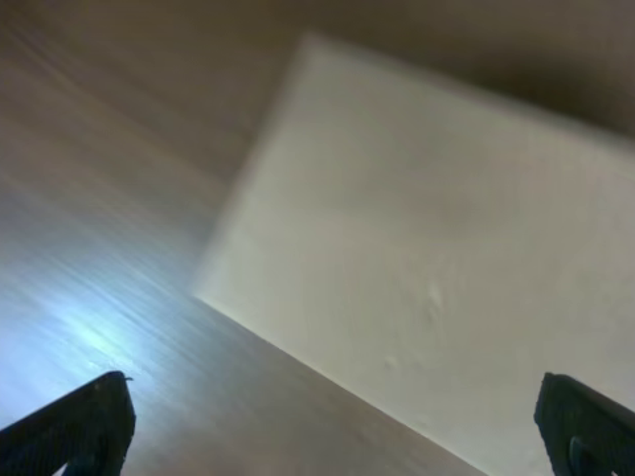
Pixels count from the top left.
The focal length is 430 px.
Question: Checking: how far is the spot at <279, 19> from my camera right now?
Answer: 13 in

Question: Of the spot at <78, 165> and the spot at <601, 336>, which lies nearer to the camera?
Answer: The spot at <601, 336>

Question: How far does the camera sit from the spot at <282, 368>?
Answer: 12 in

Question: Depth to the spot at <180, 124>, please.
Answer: 14 in

